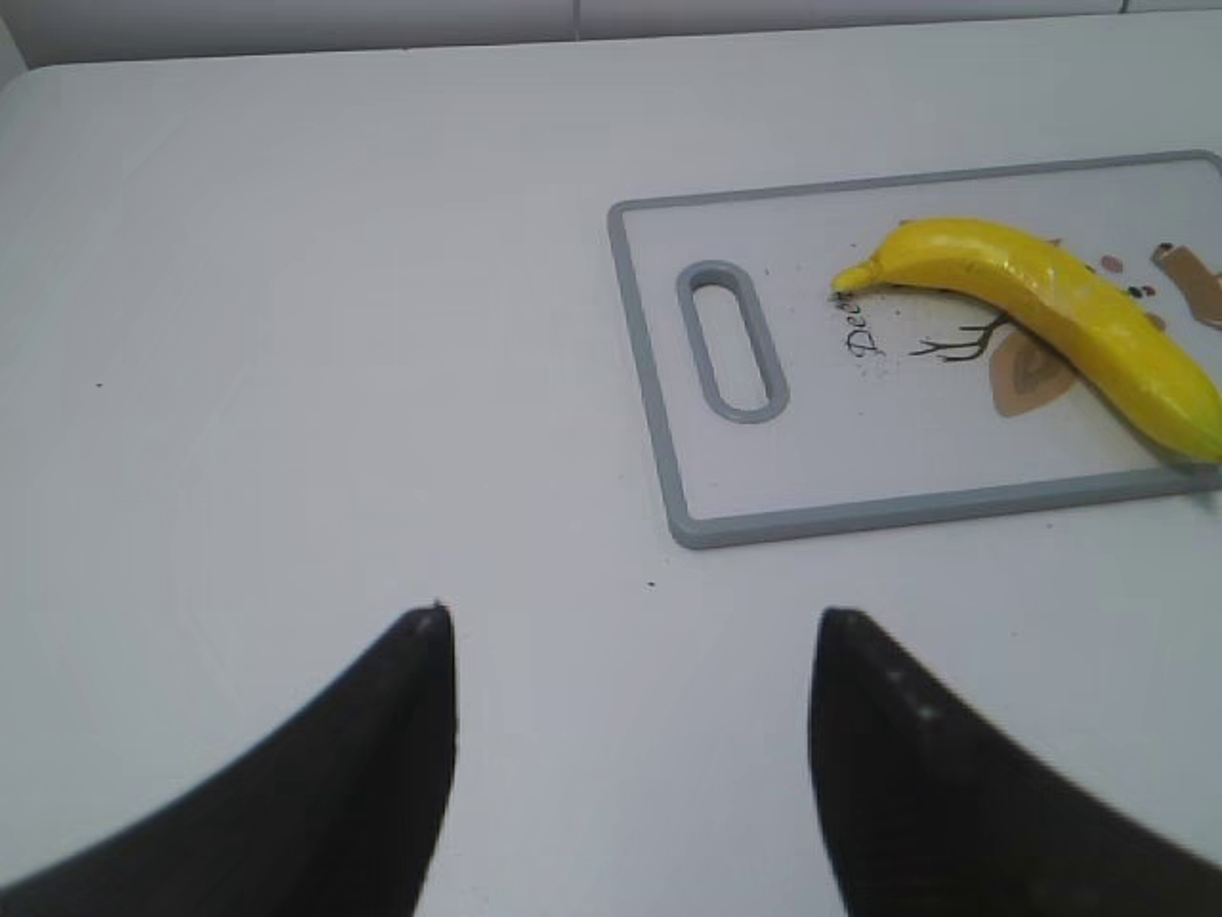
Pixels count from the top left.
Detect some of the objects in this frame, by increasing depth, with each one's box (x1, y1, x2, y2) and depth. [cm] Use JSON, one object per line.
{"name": "white cutting board", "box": [609, 153, 1222, 546], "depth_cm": 42.3}
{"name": "yellow banana", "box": [832, 218, 1222, 462], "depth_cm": 42.7}

